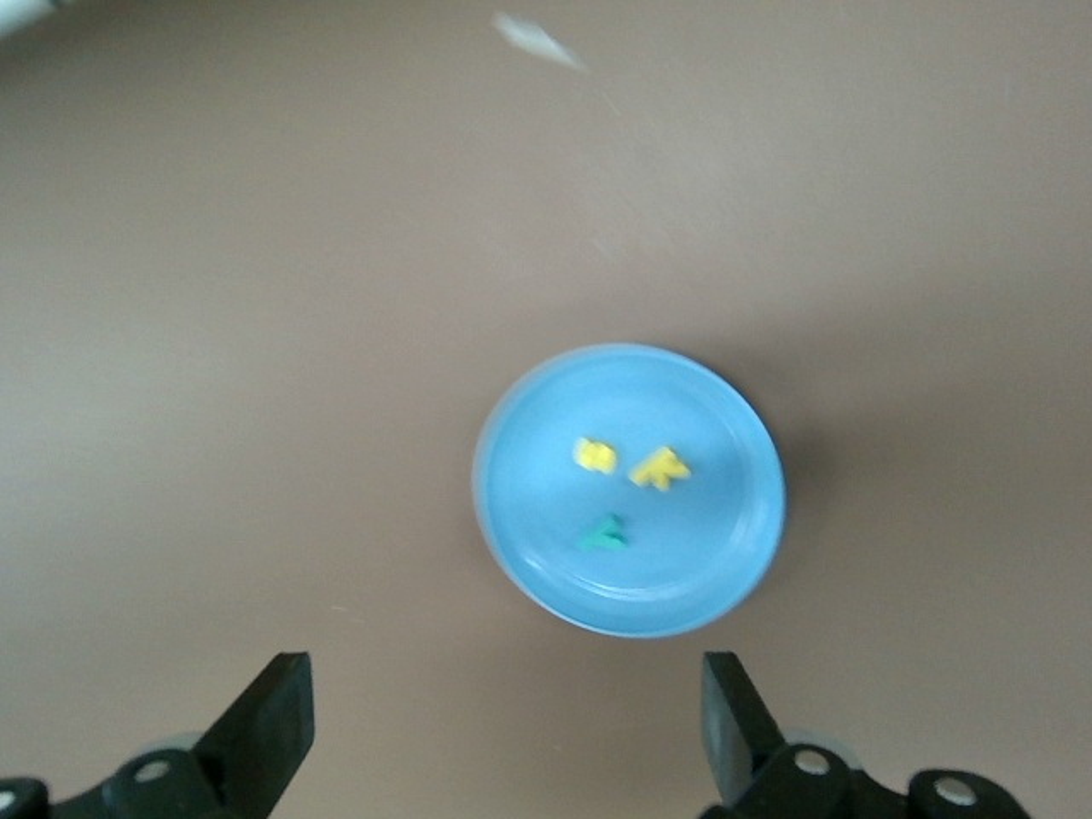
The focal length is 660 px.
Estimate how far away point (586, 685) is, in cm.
49.1
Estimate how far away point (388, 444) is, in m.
0.479
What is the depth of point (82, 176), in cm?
47.9
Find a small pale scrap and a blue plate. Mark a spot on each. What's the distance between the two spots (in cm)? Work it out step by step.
Small pale scrap: pixel (661, 468), depth ≈ 43.0 cm
Blue plate: pixel (627, 558), depth ≈ 45.2 cm
Gap across the image ≈ 6.7 cm
Depth gap = 45.2 - 43.0 = 2.2 cm
Total distance = √(gap across the image² + depth gap²) = √(6.7² + 2.2²) = 7.1 cm
